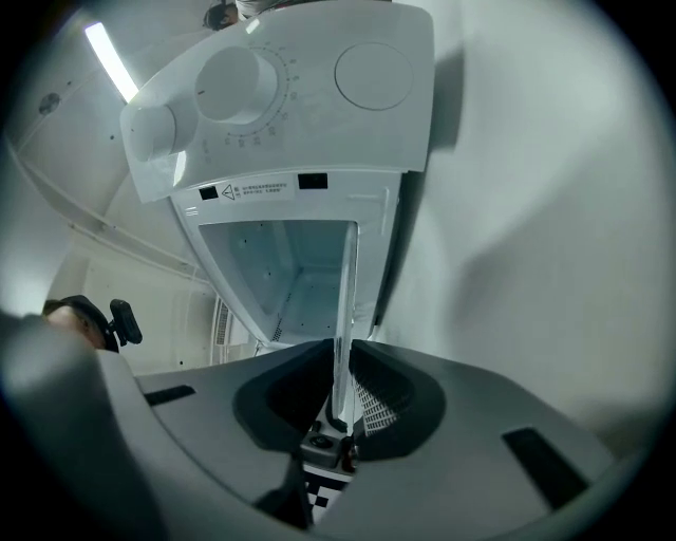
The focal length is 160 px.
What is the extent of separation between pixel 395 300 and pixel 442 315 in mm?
96

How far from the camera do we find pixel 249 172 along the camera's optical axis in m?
0.07

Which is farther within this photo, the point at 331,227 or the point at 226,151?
the point at 331,227

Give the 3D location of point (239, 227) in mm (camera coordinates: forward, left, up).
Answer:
(231, 164, 64)

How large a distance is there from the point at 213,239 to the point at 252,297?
13.0 cm

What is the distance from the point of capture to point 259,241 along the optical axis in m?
0.31

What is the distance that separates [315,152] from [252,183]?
6.8 cm

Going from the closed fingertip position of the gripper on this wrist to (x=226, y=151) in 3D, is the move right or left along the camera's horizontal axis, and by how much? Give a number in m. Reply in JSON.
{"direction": "left", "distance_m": 0.056}

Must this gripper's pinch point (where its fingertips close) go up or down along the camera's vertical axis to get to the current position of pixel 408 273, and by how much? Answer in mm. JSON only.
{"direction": "up", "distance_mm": 47}

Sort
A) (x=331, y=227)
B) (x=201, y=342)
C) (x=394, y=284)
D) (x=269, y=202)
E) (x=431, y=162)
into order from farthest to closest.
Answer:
(x=201, y=342) → (x=331, y=227) → (x=394, y=284) → (x=269, y=202) → (x=431, y=162)

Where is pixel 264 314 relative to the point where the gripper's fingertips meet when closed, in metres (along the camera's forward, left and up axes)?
(0.186, 0.143, -0.041)

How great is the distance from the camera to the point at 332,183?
105 millimetres

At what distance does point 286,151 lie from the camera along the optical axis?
2.67 inches

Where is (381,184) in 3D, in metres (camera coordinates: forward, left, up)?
(0.103, -0.029, 0.058)

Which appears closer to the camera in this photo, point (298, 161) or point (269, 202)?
point (298, 161)

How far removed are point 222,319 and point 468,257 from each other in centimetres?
323.2

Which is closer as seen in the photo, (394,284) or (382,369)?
(382,369)

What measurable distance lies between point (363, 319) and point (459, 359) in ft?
0.52

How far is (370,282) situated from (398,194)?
9.1 cm

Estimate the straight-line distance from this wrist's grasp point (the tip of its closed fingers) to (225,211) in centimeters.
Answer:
14.4

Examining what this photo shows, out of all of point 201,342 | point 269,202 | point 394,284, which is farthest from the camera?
point 201,342

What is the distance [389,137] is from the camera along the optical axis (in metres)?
0.06

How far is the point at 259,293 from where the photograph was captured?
0.29 metres

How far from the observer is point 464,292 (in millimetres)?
64

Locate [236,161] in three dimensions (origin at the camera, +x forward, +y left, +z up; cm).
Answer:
(7.0, 5.8, 5.9)

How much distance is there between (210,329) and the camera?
7.736 feet

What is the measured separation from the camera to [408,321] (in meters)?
0.14
